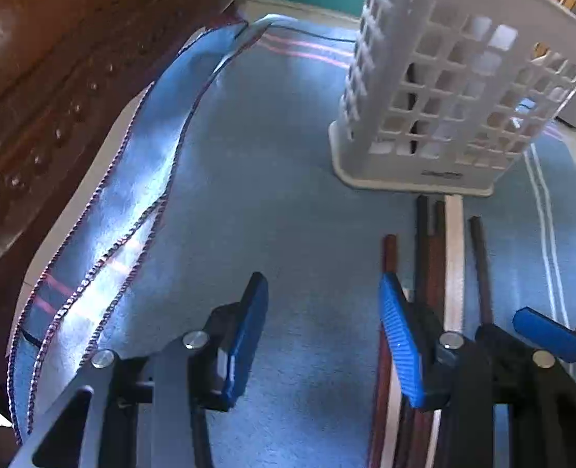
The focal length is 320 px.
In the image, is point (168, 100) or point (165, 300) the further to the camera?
point (168, 100)

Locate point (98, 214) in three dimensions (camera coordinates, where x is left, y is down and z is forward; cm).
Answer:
(11.2, -0.8, 16.3)

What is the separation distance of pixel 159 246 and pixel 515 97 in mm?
212

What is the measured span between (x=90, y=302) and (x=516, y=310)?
0.249 metres

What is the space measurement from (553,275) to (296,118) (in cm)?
23.7

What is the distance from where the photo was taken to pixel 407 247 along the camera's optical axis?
185mm

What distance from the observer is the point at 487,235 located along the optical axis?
0.195m

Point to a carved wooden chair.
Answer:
[24, 48]

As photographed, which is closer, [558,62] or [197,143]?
[558,62]

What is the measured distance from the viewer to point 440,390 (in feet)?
0.213

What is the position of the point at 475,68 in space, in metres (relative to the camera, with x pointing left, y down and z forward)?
(-0.092, -0.081, 0.121)

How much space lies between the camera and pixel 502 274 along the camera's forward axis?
181 millimetres

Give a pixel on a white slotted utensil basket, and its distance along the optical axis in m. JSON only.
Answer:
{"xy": [444, 74], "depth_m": 0.129}

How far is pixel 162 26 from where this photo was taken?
137mm

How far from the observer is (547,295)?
174 mm

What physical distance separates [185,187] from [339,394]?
137 millimetres

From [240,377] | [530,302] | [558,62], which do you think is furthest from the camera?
[530,302]

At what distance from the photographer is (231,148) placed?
0.192 meters

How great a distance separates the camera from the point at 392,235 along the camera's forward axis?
0.186 m
